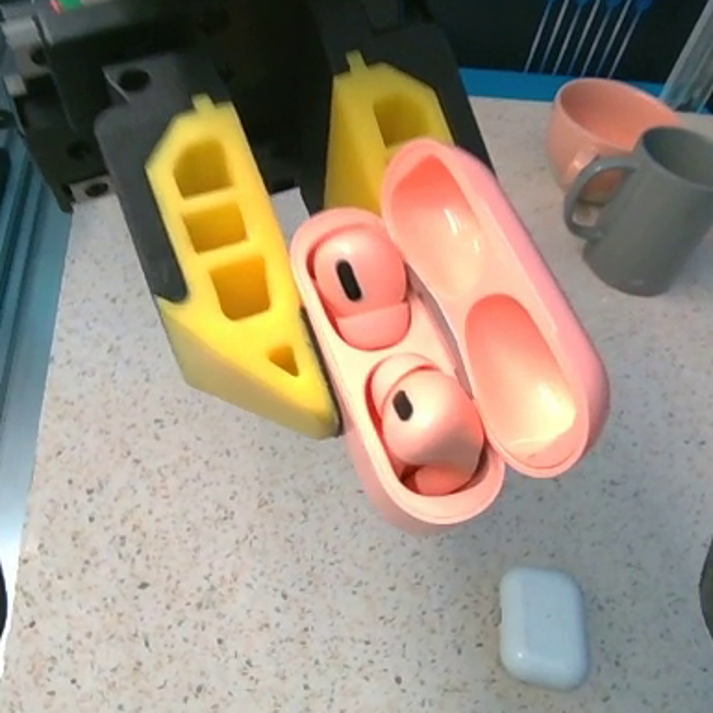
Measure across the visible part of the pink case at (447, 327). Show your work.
True size ≈ 4.0 cm
Opposite edges: (332, 385), (550, 276)
Size in the image = sqrt((550 - 332)^2 + (385 - 276)^2) = 244 px
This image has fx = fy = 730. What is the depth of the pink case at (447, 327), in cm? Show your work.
Distance from the camera = focal length * true size / size in the image = 730 * 4.0 / 244 = 12.0 cm
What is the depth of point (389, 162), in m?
0.14
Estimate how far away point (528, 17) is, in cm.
81.0
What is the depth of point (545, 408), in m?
0.11
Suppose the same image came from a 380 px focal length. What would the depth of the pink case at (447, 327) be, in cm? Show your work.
Distance from the camera = focal length * true size / size in the image = 380 * 4.0 / 244 = 6.2 cm
